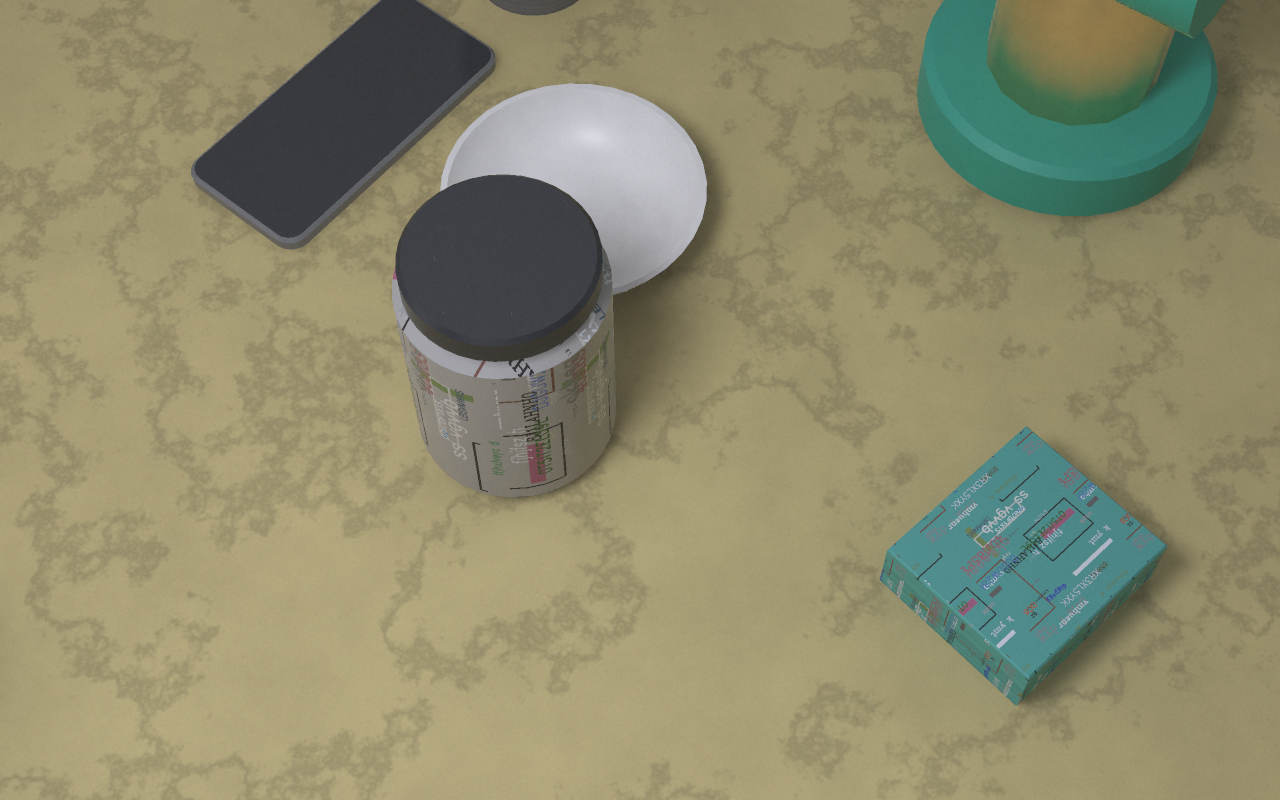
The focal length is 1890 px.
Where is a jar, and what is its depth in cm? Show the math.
Position in the image: (507, 334)
Endpoints: (405, 357), (612, 313)
Size in pixels = √((612 − 405)² + (357 − 313)²) = 212 px
True size ≈ 8.2 cm
Distance from the camera = focal length × true size / size in pixels = 1890 × 8.2 / 212 = 73.1 cm
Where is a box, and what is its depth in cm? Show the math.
Position in the image: (1021, 564)
Endpoints: (942, 637), (1097, 487)
Size in pixels = √((1097 − 942)² + (637 − 487)²) = 216 px
True size ≈ 8.9 cm
Distance from the camera = focal length × true size / size in pixels = 1890 × 8.9 / 216 = 77.9 cm
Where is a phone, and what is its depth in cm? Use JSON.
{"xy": [342, 120], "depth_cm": 90.0}
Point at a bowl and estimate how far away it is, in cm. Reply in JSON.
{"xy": [598, 167], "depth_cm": 89.1}
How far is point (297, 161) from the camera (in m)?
0.89
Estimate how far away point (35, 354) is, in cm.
84.5
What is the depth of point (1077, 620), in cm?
74.6
